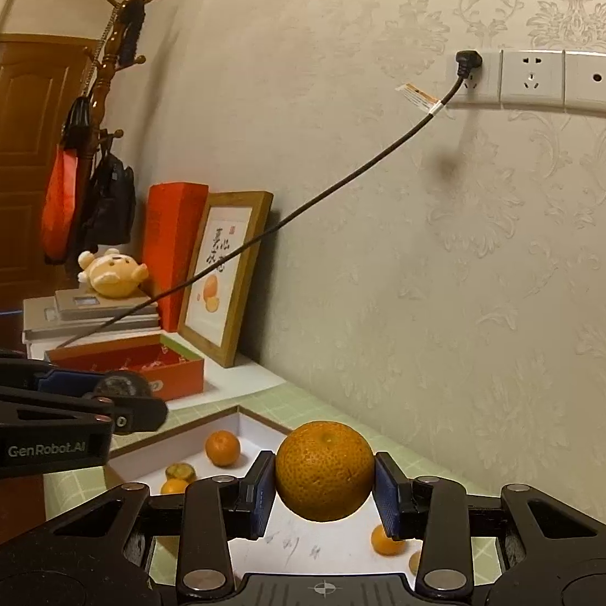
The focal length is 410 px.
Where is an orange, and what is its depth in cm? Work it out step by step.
Position in the image: (323, 462)
Edges: (324, 421), (324, 521)
Size in the image = 521 - 421 = 100 px
Actual size ≈ 3.4 cm
Depth = focal length * actual size / size in the image = 410 * 3.4 / 100 = 13.9 cm
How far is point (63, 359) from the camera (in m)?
0.63
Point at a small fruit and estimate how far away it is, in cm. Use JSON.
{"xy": [390, 549], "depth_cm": 36.8}
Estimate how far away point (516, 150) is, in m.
0.42
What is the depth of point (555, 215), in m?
0.41
